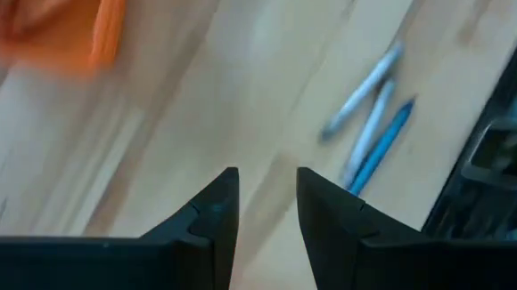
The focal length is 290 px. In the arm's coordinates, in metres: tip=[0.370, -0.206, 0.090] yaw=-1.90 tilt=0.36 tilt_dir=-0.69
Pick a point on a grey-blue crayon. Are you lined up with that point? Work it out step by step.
Grey-blue crayon: at (386, 63)
Going straight down, the gripper lands at: (240, 157)
Error right in the image ≈ 0.106 m
Error up in the image ≈ 0.068 m
Image right, in the arm's axes = (cos(yaw), sin(yaw)) = (cos(-1.90), sin(-1.90)) = (-0.323, -0.946)
Image up, in the arm's axes = (-sin(yaw), cos(yaw)) = (0.946, -0.323)
Move = error right * image right + error up * image up = 0.106 * (-0.323, -0.946) + 0.068 * (0.946, -0.323) = (0.030, -0.122) m
New position = tip + move = (0.370, -0.206) + (0.030, -0.122) = (0.400, -0.328) m
Length of the move = sqrt(0.030^2 + (-0.122)^2) = 0.126 m
Lined up (within 0.02 m)? 0.126 >= 0.02, so no
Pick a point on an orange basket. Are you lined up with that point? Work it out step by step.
Orange basket: at (70, 46)
Going straight down, the gripper lands at: (240, 157)
Error right in the image ≈ -0.109 m
Error up in the image ≈ 0.073 m
Image right, in the arm's axes = (cos(yaw), sin(yaw)) = (cos(-1.90), sin(-1.90)) = (-0.323, -0.946)
Image up, in the arm's axes = (-sin(yaw), cos(yaw)) = (0.946, -0.323)
Move = error right * image right + error up * image up = -0.109 * (-0.323, -0.946) + 0.073 * (0.946, -0.323) = (0.104, 0.080) m
New position = tip + move = (0.370, -0.206) + (0.104, 0.080) = (0.474, -0.126) m
Length of the move = sqrt(0.104^2 + 0.080^2) = 0.131 m
Lined up (within 0.02 m)? 0.131 >= 0.02, so no
